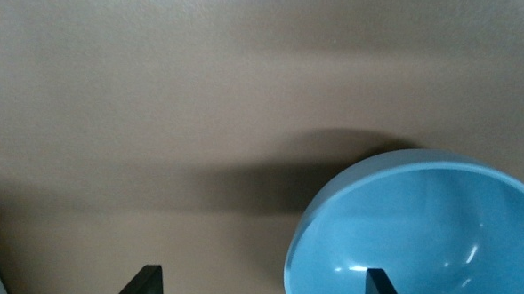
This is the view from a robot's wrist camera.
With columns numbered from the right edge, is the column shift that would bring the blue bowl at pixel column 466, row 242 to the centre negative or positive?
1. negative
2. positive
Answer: 2
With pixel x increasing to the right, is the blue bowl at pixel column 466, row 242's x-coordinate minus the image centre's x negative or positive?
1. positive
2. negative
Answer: 1
